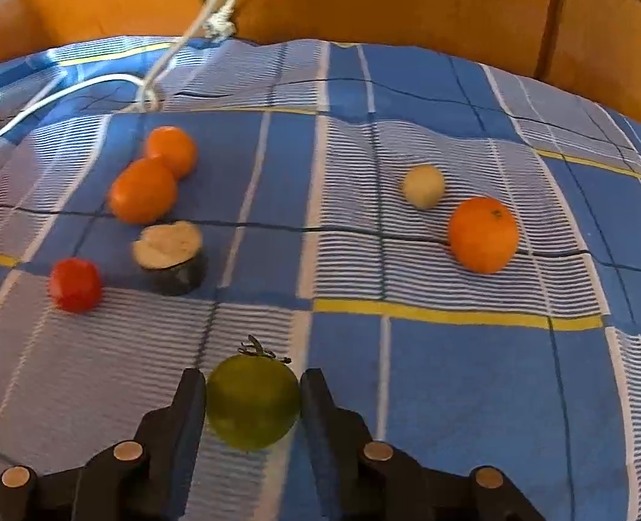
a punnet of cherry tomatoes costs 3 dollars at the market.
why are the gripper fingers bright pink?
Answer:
they aren't pink, the gripper fingers are black.
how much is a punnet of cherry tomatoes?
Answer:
it costs 3 dollars.
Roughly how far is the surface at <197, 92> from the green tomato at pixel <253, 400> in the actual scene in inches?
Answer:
11.1 in
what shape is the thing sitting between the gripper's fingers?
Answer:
it's round, like a slightly squashed ball.
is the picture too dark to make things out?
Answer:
no, it's lit well enough to see the objects clearly.
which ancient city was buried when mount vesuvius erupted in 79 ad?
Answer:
pompeii was buried by that eruption, along with nearby towns like herculaneum.
